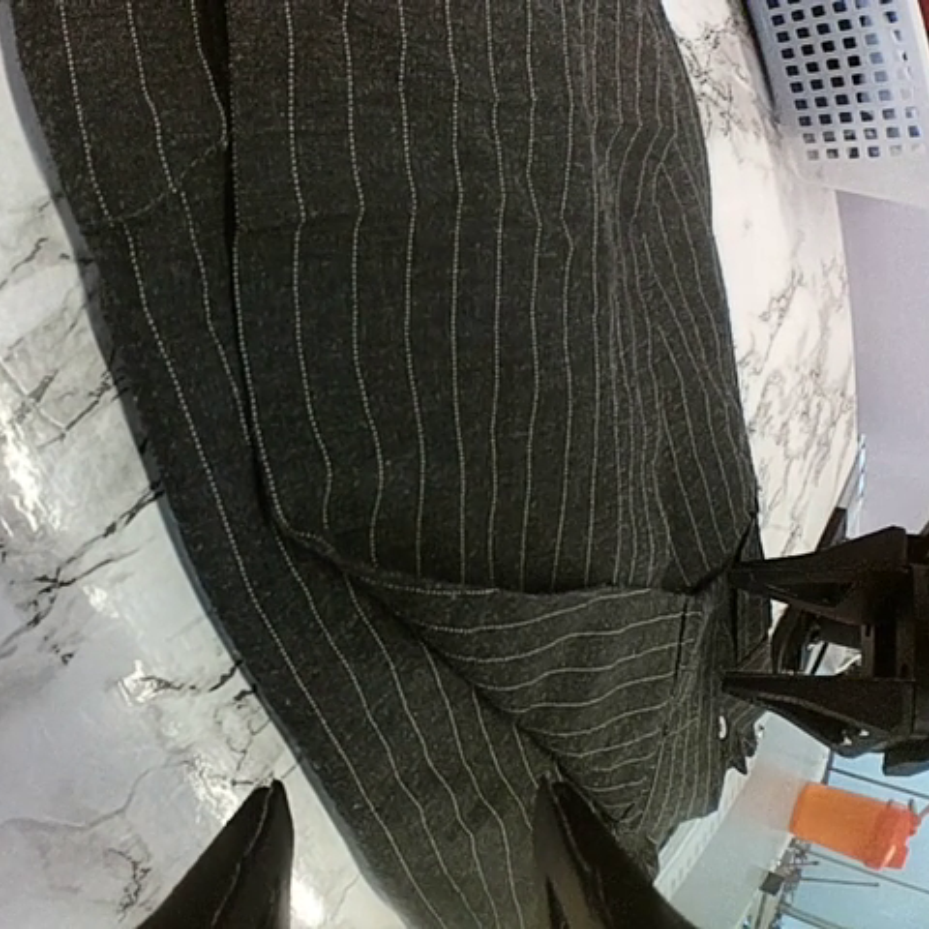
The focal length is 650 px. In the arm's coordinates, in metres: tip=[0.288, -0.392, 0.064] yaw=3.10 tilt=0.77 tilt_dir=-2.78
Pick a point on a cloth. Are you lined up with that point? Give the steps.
Cloth: at (401, 237)
Spot straight below the gripper: (261, 708)
Gap right in the image ≈ 0.029 m
Gap up in the image ≈ 0.094 m
Image right, in the arm's axes = (cos(yaw), sin(yaw)) = (cos(3.10), sin(3.10)) = (-0.999, 0.042)
Image up, in the arm's axes = (-sin(yaw), cos(yaw)) = (-0.042, -0.999)
Move = gap right × image right + gap up × image up = 0.029 × (-0.999, 0.042) + 0.094 × (-0.042, -0.999) = (-0.033, -0.093) m
New position = tip + move = (0.288, -0.392) + (-0.033, -0.093) = (0.255, -0.485) m
Length of the move = √((-0.033)² + (-0.093)²) = 0.099 m
Lined up (within 0.02 m)? 0.099 ≥ 0.02, so no
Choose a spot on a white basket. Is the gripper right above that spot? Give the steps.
White basket: at (848, 62)
Spot straight below the gripper: (261, 708)
Gap right in the image ≈ 0.313 m
Gap up in the image ≈ 0.247 m
Image right, in the arm's axes = (cos(yaw), sin(yaw)) = (cos(3.10), sin(3.10)) = (-0.999, 0.042)
Image up, in the arm's axes = (-sin(yaw), cos(yaw)) = (-0.042, -0.999)
Move = gap right × image right + gap up × image up = 0.313 × (-0.999, 0.042) + 0.247 × (-0.042, -0.999) = (-0.323, -0.234) m
New position = tip + move = (0.288, -0.392) + (-0.323, -0.234) = (-0.035, -0.626) m
Length of the move = √((-0.323)² + (-0.234)²) = 0.399 m
Lined up (within 0.02 m)? 0.399 ≥ 0.02, so no
